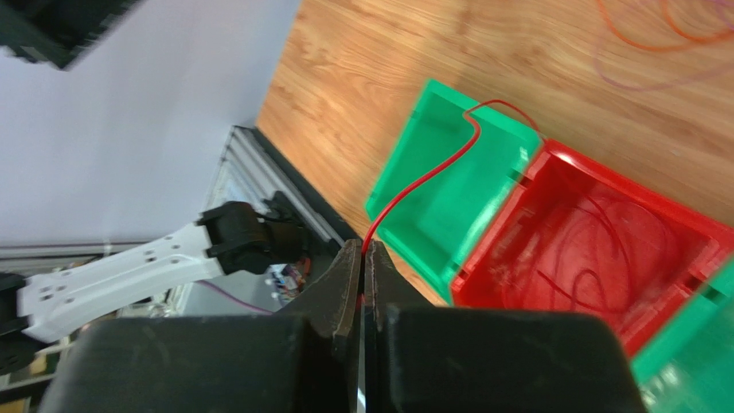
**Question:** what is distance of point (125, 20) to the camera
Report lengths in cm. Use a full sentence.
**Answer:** The distance between the camera and point (125, 20) comes out to 53.4 cm.

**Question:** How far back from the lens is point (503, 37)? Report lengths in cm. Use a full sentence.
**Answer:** The estimated depth of point (503, 37) from the camera is 36.9 cm.

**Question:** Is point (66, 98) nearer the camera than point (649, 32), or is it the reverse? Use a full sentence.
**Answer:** In the comparison between point (66, 98) and point (649, 32), the closer to the camera is point (649, 32).

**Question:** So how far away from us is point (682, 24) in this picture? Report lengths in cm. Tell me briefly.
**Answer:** Point (682, 24) lies at roughly 27.4 cm from the camera.

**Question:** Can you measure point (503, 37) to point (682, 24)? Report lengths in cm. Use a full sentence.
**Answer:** The real-world distance between point (503, 37) and point (682, 24) is approximately 14.0 cm.

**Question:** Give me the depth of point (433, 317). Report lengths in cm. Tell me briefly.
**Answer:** The camera is separated from point (433, 317) by 3.4 cm.

